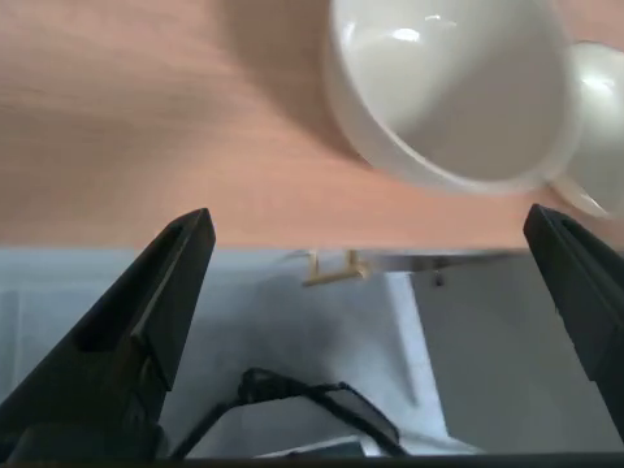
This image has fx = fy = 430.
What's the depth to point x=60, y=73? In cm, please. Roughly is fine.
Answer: 20 cm
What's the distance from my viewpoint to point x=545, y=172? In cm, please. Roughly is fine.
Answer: 20 cm
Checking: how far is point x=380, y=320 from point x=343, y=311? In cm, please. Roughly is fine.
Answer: 11 cm
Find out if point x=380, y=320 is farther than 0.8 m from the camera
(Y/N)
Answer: Y
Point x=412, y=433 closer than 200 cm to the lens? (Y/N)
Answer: Y
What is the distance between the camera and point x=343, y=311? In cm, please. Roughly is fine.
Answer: 106 cm
